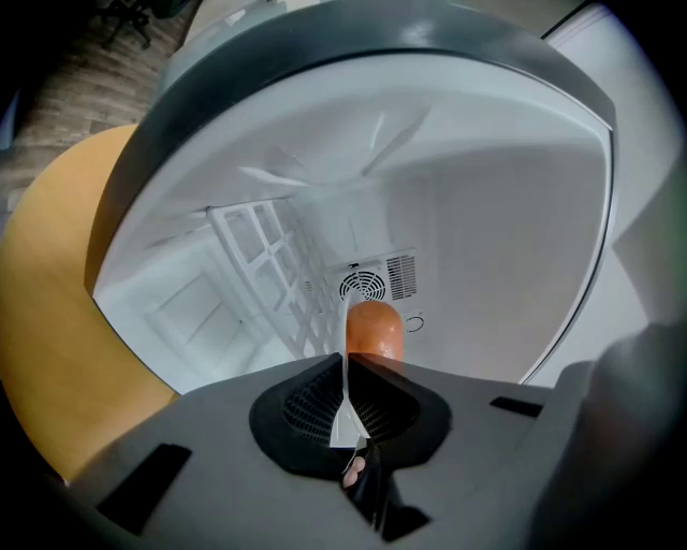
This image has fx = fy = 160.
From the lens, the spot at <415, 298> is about 30 centimetres away.
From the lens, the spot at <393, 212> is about 23 centimetres away.
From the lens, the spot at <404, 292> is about 29 centimetres away.
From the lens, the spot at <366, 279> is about 27 centimetres away.
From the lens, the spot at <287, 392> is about 6 centimetres away.
